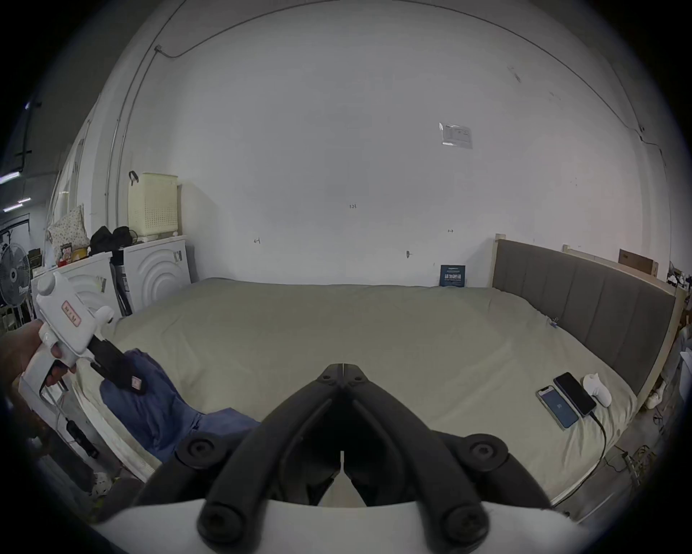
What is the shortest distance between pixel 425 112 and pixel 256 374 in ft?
5.133

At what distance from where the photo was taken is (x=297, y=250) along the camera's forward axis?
1.263 m

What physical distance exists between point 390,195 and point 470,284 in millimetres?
775

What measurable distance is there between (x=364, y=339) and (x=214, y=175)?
4.922ft

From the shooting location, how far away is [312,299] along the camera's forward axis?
38.54 inches

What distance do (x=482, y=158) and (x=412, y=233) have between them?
723 millimetres

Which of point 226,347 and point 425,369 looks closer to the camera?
point 425,369

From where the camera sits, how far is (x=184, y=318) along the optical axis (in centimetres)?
68.4

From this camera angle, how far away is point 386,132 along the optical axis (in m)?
1.029

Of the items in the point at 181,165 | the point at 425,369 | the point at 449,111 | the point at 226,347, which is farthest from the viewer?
the point at 181,165

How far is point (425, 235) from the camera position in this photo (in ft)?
3.822

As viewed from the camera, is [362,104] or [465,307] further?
[362,104]

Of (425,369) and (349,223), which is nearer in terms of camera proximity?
(425,369)

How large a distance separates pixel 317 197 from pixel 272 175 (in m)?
0.341

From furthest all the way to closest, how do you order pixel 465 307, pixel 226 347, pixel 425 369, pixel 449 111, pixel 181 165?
pixel 181 165 → pixel 449 111 → pixel 465 307 → pixel 226 347 → pixel 425 369

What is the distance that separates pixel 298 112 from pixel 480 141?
3.969 feet

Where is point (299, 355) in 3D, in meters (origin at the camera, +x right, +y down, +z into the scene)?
(-0.130, 0.218, 0.538)

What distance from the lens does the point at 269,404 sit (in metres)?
0.358

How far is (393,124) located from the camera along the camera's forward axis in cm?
100.8

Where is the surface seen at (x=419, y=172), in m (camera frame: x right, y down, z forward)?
(0.437, -0.628, 1.073)

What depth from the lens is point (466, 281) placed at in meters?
1.203

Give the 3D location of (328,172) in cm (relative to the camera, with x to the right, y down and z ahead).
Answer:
(-10.4, -63.1, 112.6)

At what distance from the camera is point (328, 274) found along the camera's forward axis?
1.278 m
